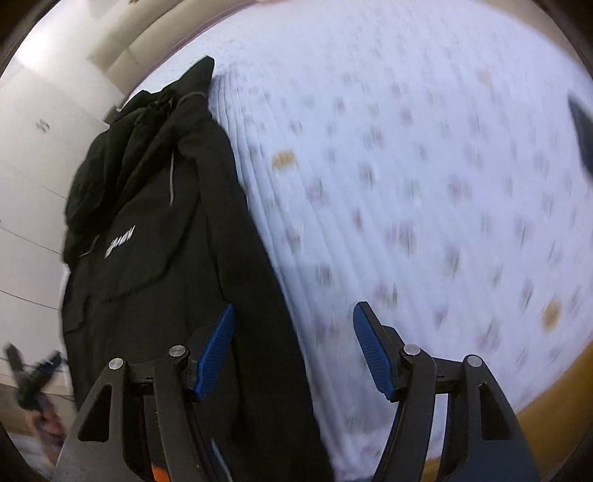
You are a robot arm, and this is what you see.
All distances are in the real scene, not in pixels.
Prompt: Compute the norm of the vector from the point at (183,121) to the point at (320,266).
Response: roughly 232 mm

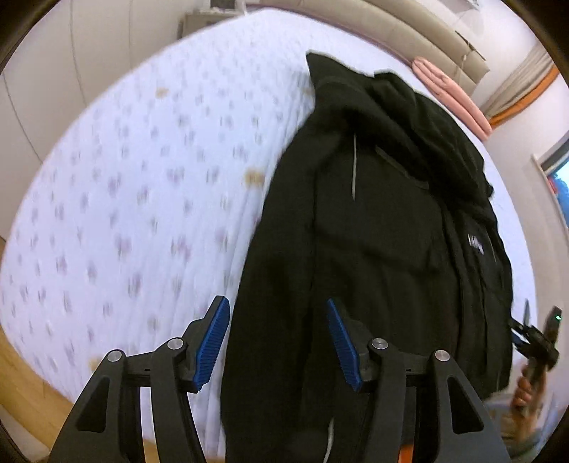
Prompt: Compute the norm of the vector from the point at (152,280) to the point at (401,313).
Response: roughly 202 mm

